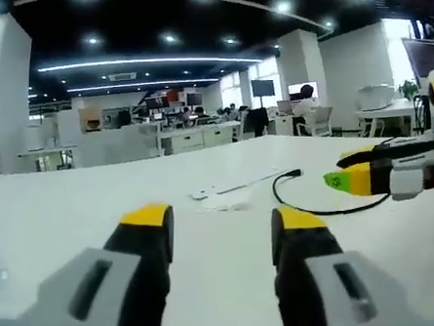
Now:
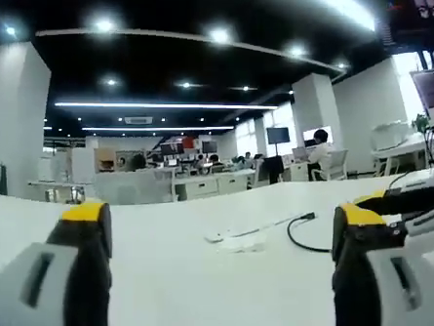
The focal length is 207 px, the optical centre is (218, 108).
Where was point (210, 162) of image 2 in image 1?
[195, 114]
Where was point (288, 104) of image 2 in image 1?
[273, 58]
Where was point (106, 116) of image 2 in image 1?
[90, 75]
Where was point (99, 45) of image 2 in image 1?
[80, 5]
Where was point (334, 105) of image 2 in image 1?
[320, 62]
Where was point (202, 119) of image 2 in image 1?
[186, 72]
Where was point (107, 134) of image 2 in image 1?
[92, 93]
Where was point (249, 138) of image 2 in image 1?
[233, 90]
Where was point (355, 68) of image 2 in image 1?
[343, 28]
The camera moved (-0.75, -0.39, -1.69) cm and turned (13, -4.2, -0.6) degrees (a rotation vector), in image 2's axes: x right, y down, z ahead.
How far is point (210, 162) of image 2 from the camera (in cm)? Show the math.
Same point in image 1: (195, 114)
Lens distortion: small
Without the rotation = (195, 114) rotated by (-13, 4.2, 0.6) degrees = (210, 162)
Disparity in x = 210 − 210 = 0 px, too small to triangulate
Depth ≈ 497.6 cm
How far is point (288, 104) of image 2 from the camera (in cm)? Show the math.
Same point in image 1: (273, 58)
Lens distortion: small
Without the rotation = (273, 58) rotated by (-13, 4.2, 0.6) degrees = (288, 106)
Disparity in y = 106 − 104 = 2 px, too small to triangulate
Depth ≈ 624.1 cm
